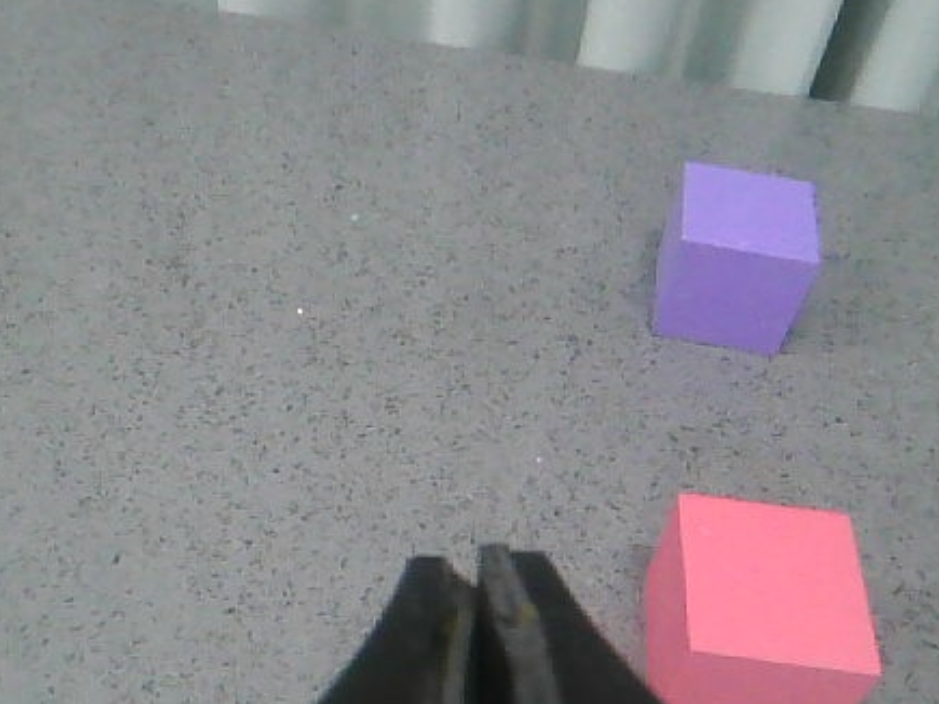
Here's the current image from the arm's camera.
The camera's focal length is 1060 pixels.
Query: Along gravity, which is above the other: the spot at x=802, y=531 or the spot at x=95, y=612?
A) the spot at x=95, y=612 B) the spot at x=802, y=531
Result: B) the spot at x=802, y=531
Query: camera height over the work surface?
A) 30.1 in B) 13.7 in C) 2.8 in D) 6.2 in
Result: B) 13.7 in
